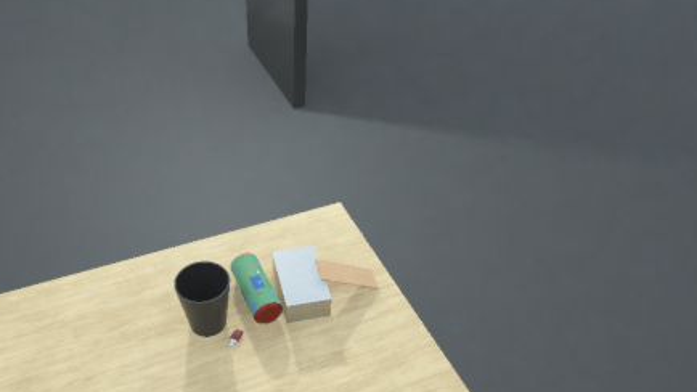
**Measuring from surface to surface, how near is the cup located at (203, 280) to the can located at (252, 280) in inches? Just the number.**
1.4

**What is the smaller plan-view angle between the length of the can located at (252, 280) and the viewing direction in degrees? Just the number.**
30

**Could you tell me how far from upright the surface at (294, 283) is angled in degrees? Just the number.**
90

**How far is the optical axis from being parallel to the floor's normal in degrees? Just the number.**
49

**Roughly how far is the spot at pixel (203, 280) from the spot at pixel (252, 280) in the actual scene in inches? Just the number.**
3.4

